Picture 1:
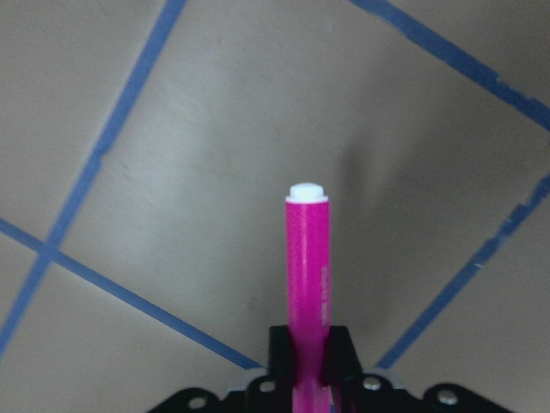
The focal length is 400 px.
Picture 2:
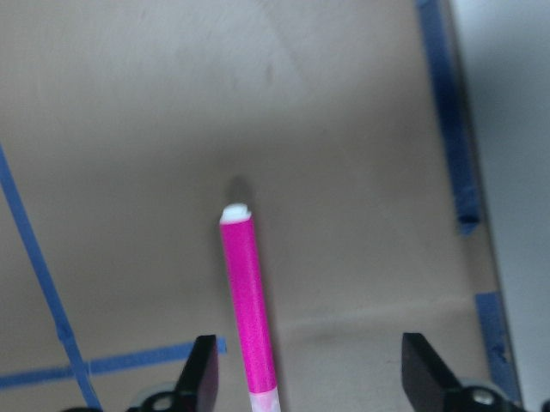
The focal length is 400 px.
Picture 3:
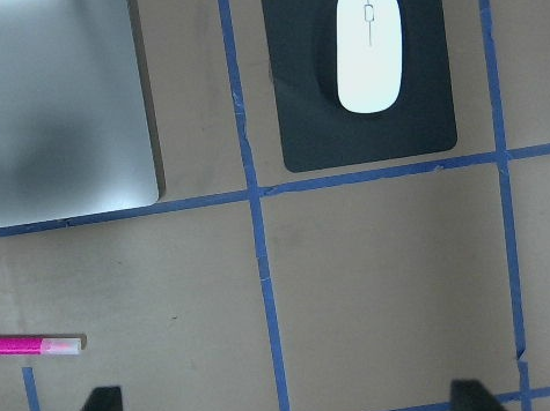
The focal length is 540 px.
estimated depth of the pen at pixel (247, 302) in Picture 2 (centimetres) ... 21.9
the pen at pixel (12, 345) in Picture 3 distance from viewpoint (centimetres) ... 49.8
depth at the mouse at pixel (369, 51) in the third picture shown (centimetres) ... 47.9
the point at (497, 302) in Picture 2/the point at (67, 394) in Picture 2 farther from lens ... point at (67, 394) in Picture 2
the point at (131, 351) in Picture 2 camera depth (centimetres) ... 24.9
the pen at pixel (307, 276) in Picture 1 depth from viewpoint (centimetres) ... 14.5
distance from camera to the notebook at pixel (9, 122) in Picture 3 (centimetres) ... 48.0
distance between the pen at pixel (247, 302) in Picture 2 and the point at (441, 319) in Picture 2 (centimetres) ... 10.3
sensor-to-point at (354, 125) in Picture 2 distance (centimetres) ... 19.1
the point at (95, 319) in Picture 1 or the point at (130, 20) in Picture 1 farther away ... point at (95, 319) in Picture 1
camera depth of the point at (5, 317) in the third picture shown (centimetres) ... 50.4
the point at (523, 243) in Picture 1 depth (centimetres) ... 23.3
